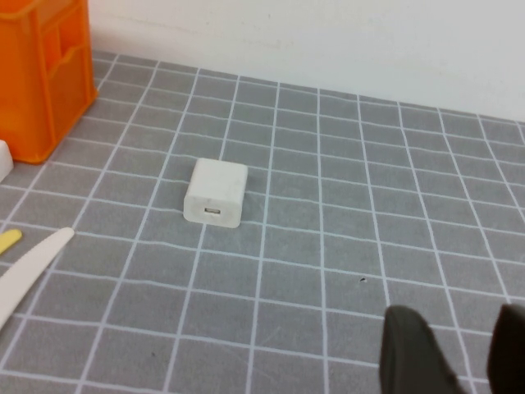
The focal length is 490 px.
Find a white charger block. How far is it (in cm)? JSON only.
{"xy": [214, 197], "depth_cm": 38.7}
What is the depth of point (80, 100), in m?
0.477
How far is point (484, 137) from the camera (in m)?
0.555
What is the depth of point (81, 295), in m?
0.340
